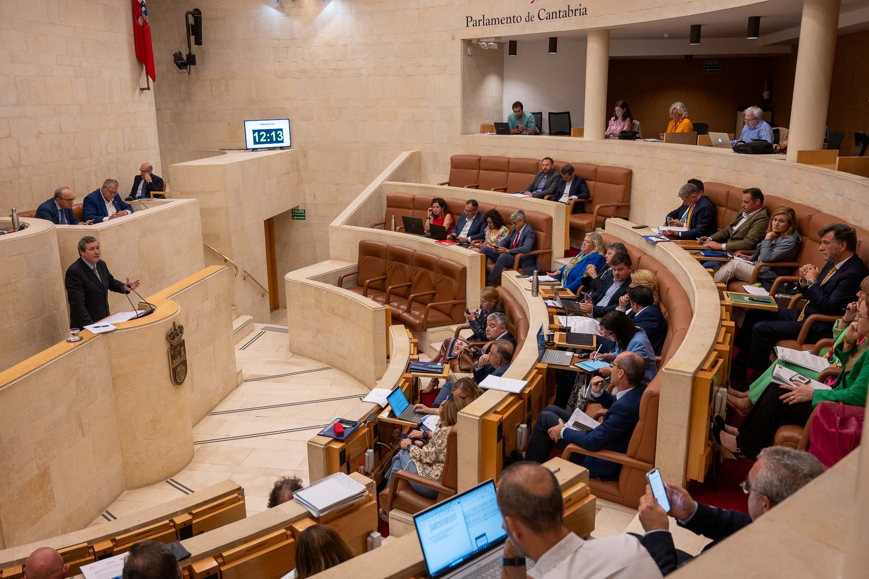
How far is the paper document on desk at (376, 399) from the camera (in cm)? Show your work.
Endpoints: (363, 397), (386, 404)
Real size: about 19.6 cm
Size in pixels = sqrt((386 - 363)^2 + (404 - 397)^2) = 24 px
Focal length: about 720 px
Distance from the camera = focal length * real size / size in pixels = 720 * 19.6 / 24 = 588.0 cm
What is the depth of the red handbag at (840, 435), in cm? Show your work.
Endpoints: (830, 401), (830, 467)
Real size: about 32.1 cm
Size in pixels = 467 - 401 = 66 px
Distance from the camera = focal length * real size / size in pixels = 720 * 32.1 / 66 = 350.2 cm
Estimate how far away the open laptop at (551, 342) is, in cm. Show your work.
Endpoints: (556, 326), (556, 364)
Real size: about 28.6 cm
Size in pixels = 364 - 326 = 38 px
Distance from the camera = focal length * real size / size in pixels = 720 * 28.6 / 38 = 541.9 cm
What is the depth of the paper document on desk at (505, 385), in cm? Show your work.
Endpoints: (481, 381), (524, 387)
Real size: about 29.1 cm
Size in pixels = sqrt((524 - 481)^2 + (387 - 381)^2) = 43 px
Distance from the camera = focal length * real size / size in pixels = 720 * 29.1 / 43 = 487.3 cm
